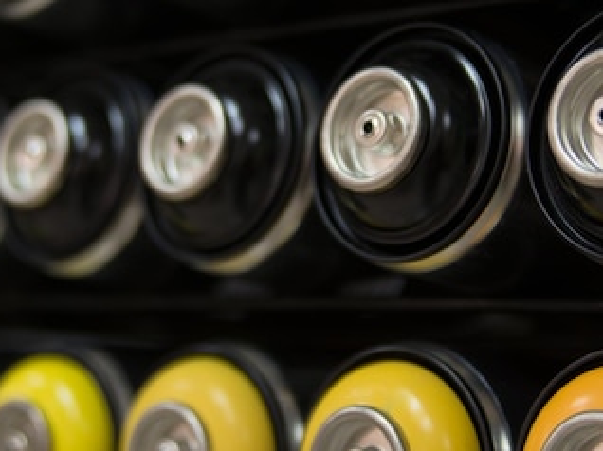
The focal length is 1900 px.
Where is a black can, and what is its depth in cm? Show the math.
Pixel: (431, 160)
Endpoints: (389, 31), (473, 287)
Apparent span = sqrt((473 - 389)^2 + (287 - 31)^2) = 269 px
Physical span ≈ 6.9 cm
Distance = focal length * physical span / apparent span = 1900 * 6.9 / 269 = 48.7 cm
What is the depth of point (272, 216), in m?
0.527
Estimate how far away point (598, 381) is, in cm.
45.4
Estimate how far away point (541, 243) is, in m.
0.486
